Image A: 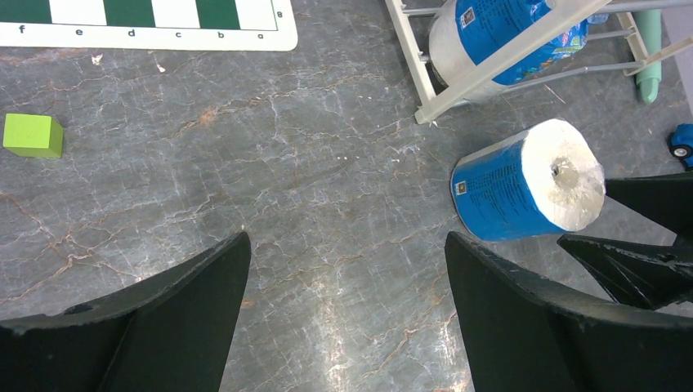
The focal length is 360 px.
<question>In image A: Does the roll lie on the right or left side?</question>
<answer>Right</answer>
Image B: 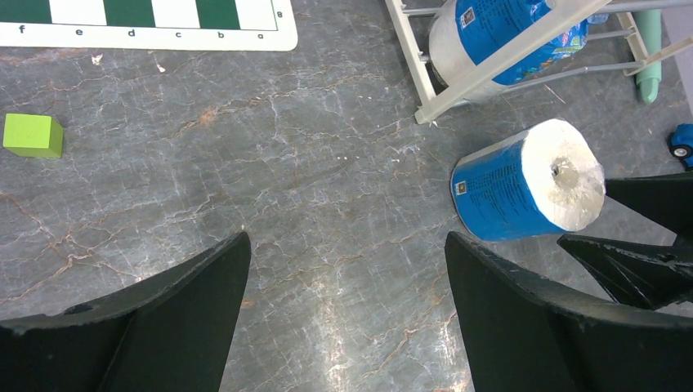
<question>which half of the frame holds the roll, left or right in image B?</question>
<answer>Right</answer>
